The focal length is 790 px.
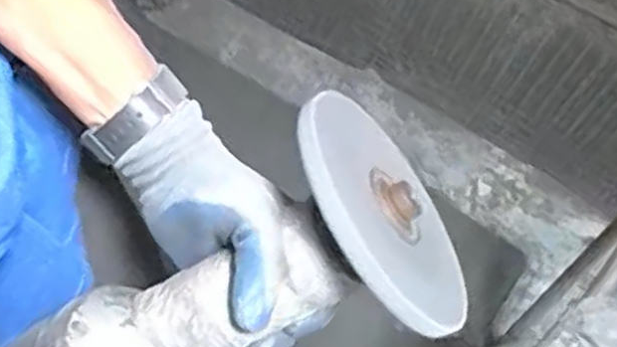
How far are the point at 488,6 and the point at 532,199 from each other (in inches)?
15.58

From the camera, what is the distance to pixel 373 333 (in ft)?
4.13

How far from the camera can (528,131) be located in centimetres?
145.0

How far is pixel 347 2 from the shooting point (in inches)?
60.96

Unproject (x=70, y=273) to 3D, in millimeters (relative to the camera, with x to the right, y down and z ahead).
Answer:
(-166, 71, 548)

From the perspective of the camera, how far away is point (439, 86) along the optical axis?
1.50 m

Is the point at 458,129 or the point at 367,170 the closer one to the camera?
the point at 367,170

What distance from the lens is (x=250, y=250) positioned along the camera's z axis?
16.88 inches

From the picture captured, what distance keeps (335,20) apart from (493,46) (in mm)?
298

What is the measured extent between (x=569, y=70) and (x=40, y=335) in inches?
47.89

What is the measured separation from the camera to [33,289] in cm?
52.4

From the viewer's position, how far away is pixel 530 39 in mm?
1508

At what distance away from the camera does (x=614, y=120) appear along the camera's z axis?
1.39 metres

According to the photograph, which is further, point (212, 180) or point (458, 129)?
point (458, 129)

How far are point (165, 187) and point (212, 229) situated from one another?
0.04 m

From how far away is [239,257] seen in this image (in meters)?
0.43

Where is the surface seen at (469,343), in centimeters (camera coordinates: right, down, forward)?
(25.1, 26.6, 121.8)

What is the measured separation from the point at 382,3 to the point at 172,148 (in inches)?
45.51

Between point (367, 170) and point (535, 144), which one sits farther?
point (535, 144)

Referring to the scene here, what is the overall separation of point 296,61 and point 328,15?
0.359 ft

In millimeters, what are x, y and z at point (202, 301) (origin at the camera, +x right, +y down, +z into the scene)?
(-62, 75, 459)
